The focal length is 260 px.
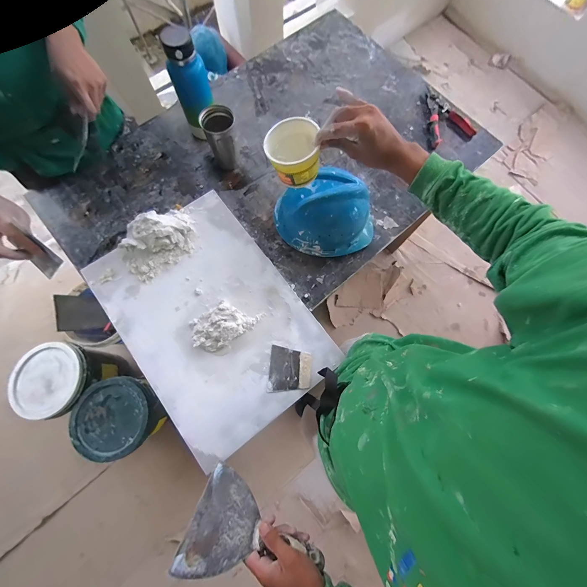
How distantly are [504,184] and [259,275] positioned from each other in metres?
1.989

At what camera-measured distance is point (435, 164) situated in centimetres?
38.6

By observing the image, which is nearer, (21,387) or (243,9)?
(21,387)

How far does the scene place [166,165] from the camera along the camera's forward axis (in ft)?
2.541

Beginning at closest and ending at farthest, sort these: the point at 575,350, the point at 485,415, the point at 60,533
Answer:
the point at 575,350 < the point at 485,415 < the point at 60,533

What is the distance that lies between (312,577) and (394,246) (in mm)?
1465

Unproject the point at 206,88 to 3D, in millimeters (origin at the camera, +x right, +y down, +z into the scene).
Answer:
(-230, -541, 691)

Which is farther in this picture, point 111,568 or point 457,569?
point 111,568

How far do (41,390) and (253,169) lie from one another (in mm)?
1189

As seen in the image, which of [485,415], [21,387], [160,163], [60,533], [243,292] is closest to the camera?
[485,415]

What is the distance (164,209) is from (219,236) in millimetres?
185

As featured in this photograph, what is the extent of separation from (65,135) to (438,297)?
1670mm

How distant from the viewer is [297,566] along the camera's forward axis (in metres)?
0.349

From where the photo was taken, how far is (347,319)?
4.817 ft

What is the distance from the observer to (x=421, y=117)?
835mm

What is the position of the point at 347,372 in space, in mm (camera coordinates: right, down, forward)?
(109, 159, 522)

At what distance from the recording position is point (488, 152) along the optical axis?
2.625 feet

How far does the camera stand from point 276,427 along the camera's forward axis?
133.7cm

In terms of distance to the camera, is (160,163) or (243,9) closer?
(160,163)

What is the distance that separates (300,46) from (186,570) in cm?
135.3

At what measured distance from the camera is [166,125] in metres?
0.825

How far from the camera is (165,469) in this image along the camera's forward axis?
59.95 inches

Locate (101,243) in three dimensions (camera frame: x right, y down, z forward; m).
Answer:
(-0.526, -0.136, 0.713)
